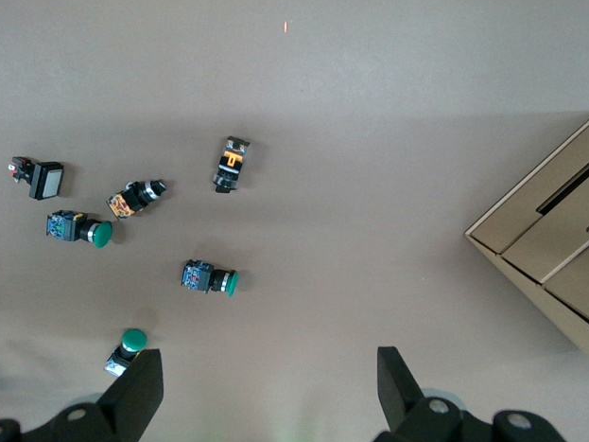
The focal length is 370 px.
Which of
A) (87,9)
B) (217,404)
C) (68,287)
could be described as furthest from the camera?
(217,404)

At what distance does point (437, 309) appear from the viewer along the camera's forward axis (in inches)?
23.14

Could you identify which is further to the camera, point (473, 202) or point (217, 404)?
point (217, 404)

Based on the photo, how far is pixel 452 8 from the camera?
0.457m

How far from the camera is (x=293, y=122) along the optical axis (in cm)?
49.7

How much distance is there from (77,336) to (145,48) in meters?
0.462

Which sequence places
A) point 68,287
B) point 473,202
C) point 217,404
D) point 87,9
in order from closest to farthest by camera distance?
point 87,9
point 473,202
point 68,287
point 217,404

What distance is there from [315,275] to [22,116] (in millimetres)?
466

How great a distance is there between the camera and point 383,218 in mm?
540

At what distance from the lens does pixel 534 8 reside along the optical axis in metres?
0.458

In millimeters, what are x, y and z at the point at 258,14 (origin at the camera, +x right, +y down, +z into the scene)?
(-45, -259, 456)

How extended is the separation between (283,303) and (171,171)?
262 mm

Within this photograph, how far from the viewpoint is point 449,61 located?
0.475 meters

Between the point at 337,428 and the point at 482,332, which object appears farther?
the point at 337,428

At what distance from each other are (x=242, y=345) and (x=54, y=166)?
1.270ft

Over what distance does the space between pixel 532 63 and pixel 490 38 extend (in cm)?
6.9

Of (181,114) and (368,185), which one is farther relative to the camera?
(368,185)

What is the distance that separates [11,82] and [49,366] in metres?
0.452

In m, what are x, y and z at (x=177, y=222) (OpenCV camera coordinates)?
(-0.173, 0.003, 0.539)

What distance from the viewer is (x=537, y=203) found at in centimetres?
47.0

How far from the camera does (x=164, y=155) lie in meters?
0.508

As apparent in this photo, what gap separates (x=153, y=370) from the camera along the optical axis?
0.141 metres

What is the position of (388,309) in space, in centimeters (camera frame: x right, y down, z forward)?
(15.0, 14.3, 58.7)
